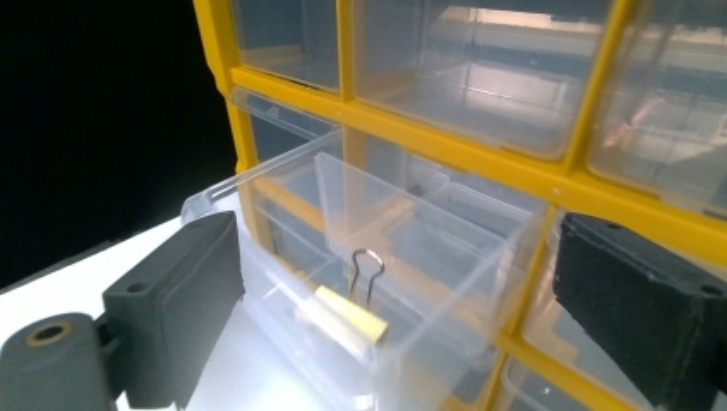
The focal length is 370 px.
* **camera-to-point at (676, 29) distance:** 10.9 cm
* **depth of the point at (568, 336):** 17.2 cm
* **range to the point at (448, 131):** 17.8 cm
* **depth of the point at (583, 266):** 8.4 cm
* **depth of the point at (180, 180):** 101.3 cm
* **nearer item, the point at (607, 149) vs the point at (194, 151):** The point at (607, 149)
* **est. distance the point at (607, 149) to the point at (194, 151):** 104.8 cm
